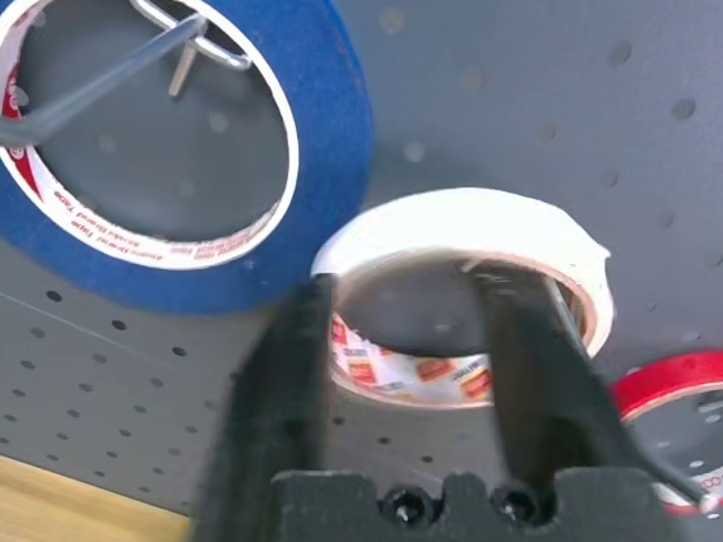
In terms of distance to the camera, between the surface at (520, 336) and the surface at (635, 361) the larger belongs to the surface at (635, 361).
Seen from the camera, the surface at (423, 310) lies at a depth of 17.7 centimetres.
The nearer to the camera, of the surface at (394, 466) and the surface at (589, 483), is the surface at (589, 483).
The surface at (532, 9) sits 12.0 centimetres from the camera.
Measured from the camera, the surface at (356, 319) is 17.9 centimetres away.
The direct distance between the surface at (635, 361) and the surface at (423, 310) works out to 8.6 centimetres.
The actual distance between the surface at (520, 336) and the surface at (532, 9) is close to 8.0 centimetres.
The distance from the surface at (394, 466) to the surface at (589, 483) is 19.6 centimetres.
